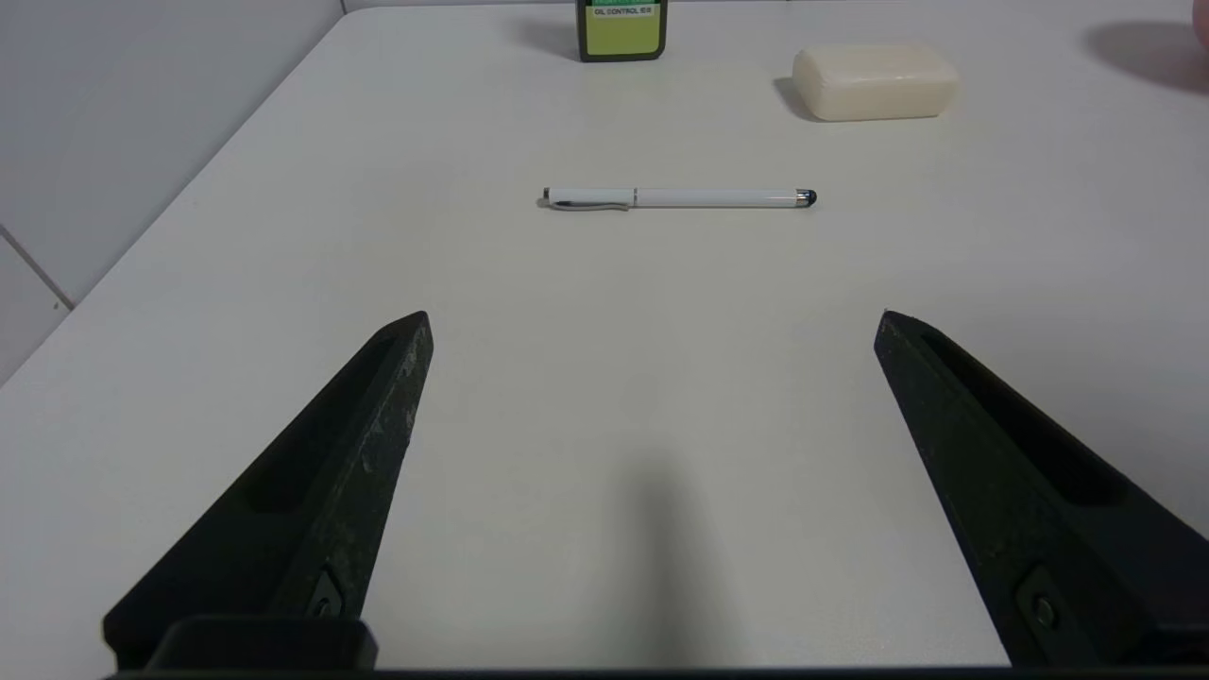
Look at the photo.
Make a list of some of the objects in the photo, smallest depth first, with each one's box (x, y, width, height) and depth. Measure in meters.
white pen: [543, 187, 274, 24]; 0.315 m
white soap bar: [792, 44, 167, 77]; 0.361 m

